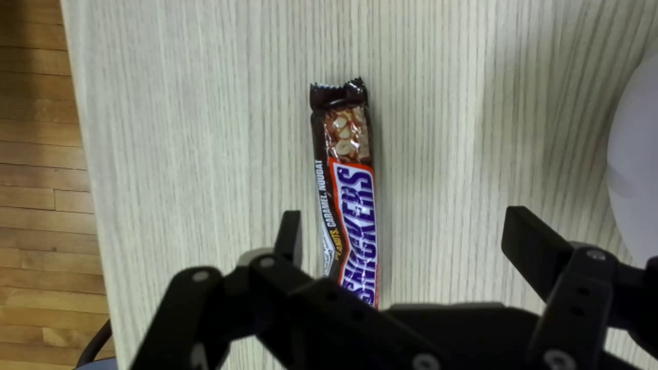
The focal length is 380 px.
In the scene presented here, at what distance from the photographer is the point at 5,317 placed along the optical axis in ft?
3.310

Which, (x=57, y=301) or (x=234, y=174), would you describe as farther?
(x=57, y=301)

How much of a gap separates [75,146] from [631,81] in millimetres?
1035

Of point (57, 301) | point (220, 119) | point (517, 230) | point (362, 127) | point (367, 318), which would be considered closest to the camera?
point (367, 318)

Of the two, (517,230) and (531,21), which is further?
(531,21)

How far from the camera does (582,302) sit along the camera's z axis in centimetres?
9.0

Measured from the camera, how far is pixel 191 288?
10.3 cm

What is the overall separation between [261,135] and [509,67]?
0.468ft

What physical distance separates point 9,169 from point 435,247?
1082 mm

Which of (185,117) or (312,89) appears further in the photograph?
(185,117)

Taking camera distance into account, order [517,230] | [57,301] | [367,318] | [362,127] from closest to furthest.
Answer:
[367,318] → [517,230] → [362,127] → [57,301]

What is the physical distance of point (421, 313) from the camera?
0.096 m

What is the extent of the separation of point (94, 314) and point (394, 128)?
1112mm

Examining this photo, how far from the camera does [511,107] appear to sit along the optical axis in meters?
0.209

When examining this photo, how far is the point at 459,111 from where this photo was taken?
211 millimetres

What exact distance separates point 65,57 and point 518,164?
0.989 meters

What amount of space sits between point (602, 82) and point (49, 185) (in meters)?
1.097

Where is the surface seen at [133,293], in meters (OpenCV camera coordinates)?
(-0.130, 0.071, 0.248)

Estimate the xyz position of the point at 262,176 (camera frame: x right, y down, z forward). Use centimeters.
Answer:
(-4.1, -0.5, 22.5)

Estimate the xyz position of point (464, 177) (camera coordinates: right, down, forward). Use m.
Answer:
(0.077, -0.005, 0.220)

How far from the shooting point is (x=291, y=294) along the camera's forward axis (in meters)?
0.095

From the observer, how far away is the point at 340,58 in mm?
208

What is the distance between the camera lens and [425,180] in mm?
221
